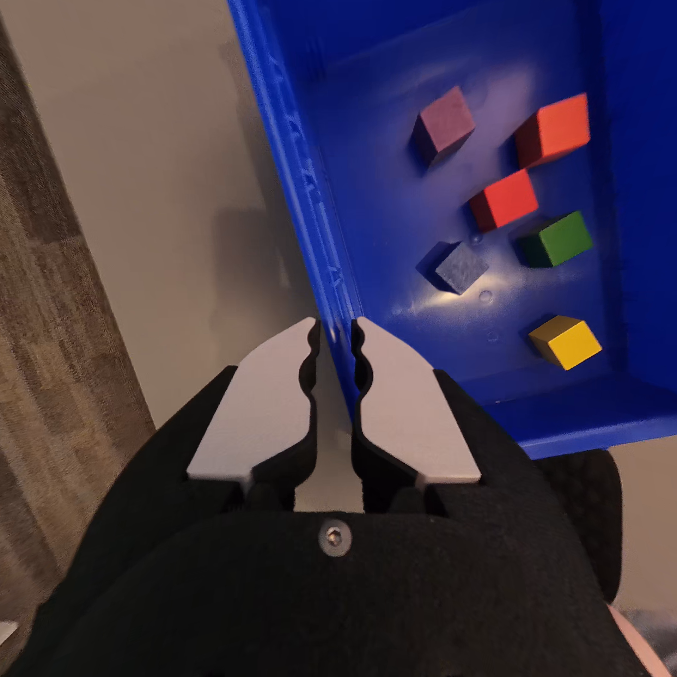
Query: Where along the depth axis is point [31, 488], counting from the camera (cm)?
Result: 121.2 centimetres.
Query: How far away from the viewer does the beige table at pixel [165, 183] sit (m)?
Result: 0.214 metres.
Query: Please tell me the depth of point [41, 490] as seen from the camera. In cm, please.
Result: 120.9 centimetres.
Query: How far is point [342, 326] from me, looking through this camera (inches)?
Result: 5.7 inches.
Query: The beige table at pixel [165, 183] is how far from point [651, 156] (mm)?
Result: 316 millimetres.
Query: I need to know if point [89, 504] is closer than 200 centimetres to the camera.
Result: Yep.
